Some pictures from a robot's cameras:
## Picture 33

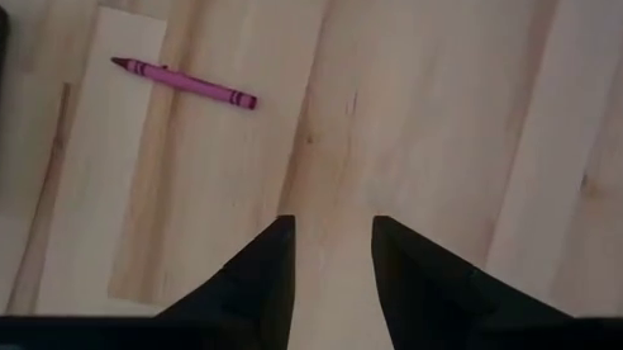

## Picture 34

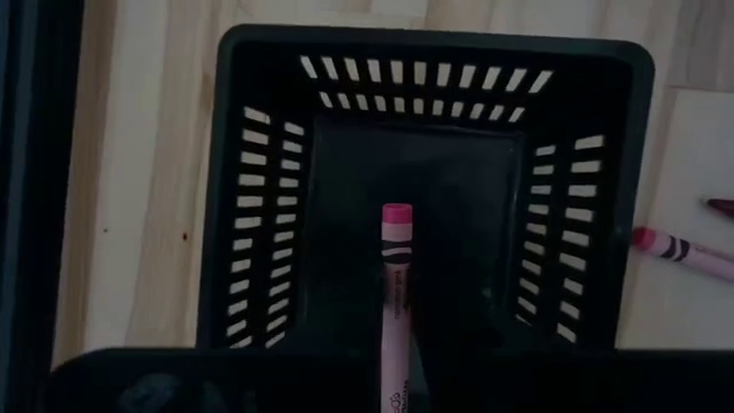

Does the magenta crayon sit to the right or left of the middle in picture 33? Left.
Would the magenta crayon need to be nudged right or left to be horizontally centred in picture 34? Left.
